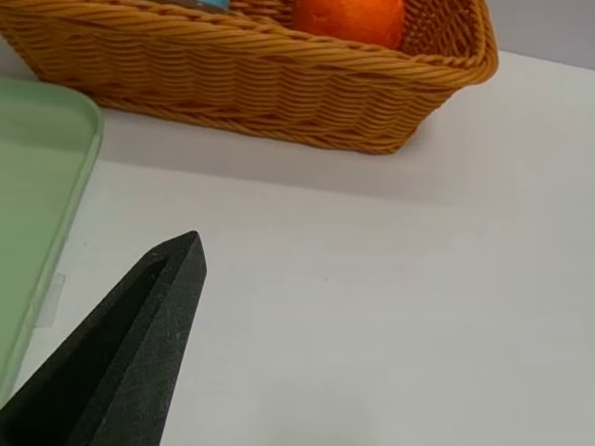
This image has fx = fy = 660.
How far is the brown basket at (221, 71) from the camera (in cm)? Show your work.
Actual size: about 26.9 cm
Edge pixels: (0, 32), (492, 32)
Size in the image = 492 - 0 = 492 px
Depth = focal length * actual size / size in the image = 660 * 26.9 / 492 = 36.1 cm
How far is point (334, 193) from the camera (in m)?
0.400
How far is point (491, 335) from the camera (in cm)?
35.7
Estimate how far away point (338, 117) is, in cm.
39.6
